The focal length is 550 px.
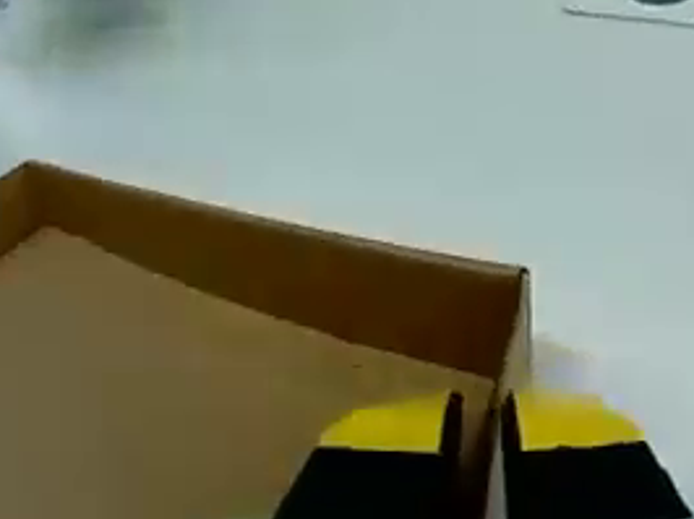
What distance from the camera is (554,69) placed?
20.9cm

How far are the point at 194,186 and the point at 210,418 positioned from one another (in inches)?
5.38

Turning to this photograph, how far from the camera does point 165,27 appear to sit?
1.283 feet

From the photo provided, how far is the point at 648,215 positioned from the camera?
0.17m

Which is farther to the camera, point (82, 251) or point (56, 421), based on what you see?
point (82, 251)

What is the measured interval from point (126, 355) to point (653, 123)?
0.751 ft

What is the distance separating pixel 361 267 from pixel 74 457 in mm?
142

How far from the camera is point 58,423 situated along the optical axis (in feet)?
0.67

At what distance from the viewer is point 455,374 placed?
6.48 inches

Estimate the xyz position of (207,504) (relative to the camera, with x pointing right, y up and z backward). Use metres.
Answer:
(-0.048, -0.080, -0.162)

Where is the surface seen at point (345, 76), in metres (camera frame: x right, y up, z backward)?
(-0.002, 0.090, -0.264)

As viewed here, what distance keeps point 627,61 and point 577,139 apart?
0.04m

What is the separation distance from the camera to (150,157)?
0.31 m

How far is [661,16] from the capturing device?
19.3cm

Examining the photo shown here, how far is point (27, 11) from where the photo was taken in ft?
2.24

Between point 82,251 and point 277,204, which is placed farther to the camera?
point 82,251

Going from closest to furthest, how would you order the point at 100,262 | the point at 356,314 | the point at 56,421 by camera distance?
the point at 356,314, the point at 56,421, the point at 100,262

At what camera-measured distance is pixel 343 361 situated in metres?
0.18

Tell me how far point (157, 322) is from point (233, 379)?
5.1 cm

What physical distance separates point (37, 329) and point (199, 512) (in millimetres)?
138

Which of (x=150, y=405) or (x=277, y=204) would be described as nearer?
(x=150, y=405)

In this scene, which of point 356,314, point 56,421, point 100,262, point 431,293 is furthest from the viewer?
point 100,262

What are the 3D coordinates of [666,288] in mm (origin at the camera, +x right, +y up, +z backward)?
(100, -13, -154)
